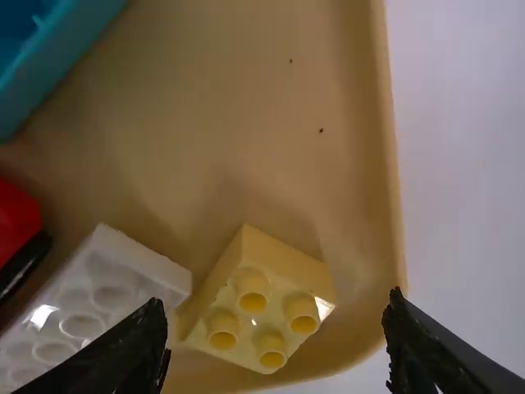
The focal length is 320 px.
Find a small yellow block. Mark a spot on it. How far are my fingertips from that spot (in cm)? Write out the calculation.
Where the fingertips would meet: at (271, 316), depth ≈ 9.5 cm
Small yellow block: at (276, 303), depth ≈ 9.3 cm
Forward = object depth − fingertip depth = 9.3 − 9.5 = -0.2 cm
Right of the fingertips ≈ 0.1 cm
Down from the fingertips ≈ -0.4 cm
Distance = √(forward² + right² + down²) = √((-0.2)² + 0.1² + (-0.4)²) = 0.5 cm
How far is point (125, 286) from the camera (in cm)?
9.2
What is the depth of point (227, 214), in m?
0.099
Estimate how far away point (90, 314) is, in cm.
9.6
